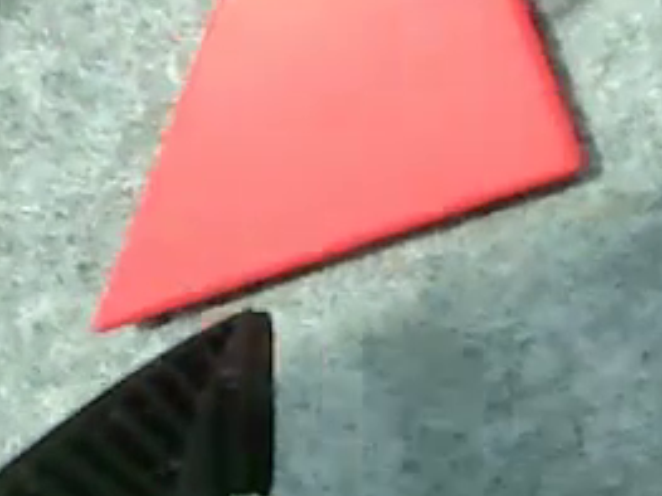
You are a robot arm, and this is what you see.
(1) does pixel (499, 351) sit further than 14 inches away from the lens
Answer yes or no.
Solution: No.
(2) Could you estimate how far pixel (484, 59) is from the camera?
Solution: 5.3 inches.
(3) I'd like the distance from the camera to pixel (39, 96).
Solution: 6.2 inches.
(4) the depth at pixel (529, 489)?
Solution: 6.1 inches.
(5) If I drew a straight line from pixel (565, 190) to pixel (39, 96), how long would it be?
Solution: 2.9 inches.
